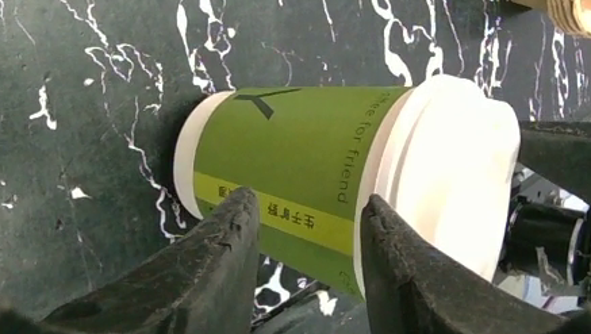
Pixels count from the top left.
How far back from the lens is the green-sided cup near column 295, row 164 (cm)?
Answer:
19.9 cm
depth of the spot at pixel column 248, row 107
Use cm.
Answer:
23.0 cm
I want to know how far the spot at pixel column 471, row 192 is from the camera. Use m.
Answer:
0.199 m
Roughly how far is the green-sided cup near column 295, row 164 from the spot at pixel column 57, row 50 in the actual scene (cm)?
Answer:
9.8 cm
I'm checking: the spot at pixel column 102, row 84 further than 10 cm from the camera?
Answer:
yes
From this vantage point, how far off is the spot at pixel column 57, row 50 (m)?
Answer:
0.214 m
